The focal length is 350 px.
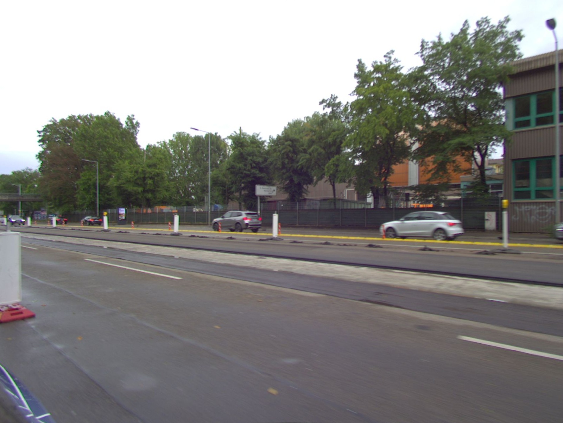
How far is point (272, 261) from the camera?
989 centimetres

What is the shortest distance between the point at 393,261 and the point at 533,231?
1698 cm

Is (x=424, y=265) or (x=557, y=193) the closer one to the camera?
(x=424, y=265)

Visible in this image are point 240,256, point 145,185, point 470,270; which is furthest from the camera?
point 145,185

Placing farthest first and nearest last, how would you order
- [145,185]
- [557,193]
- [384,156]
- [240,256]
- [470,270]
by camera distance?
[145,185]
[384,156]
[557,193]
[240,256]
[470,270]

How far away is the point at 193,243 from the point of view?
1494cm

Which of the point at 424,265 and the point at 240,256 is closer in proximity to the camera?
the point at 424,265

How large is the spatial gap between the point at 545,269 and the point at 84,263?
11394 mm

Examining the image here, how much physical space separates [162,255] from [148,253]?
43.3 inches

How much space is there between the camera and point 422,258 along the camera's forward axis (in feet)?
29.3

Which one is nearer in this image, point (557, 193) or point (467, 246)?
point (467, 246)

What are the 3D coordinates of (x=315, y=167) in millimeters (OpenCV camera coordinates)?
(2928, -3611, 29646)

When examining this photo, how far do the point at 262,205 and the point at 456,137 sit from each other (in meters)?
20.8

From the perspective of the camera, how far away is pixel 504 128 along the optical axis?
2037 centimetres

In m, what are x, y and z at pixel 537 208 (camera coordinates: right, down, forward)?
(15.37, -0.17, 20.57)

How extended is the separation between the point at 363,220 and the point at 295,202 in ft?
27.3

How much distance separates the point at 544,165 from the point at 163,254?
22.0 metres

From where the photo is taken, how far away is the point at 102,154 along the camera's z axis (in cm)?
6474

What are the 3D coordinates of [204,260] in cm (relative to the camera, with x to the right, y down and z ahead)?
(-227, 141, 1047)

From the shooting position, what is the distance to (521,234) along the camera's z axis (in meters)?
18.7

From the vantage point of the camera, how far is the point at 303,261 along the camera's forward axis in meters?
9.58

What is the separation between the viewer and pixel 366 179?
2625 cm

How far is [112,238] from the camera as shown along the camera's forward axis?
66.5 feet
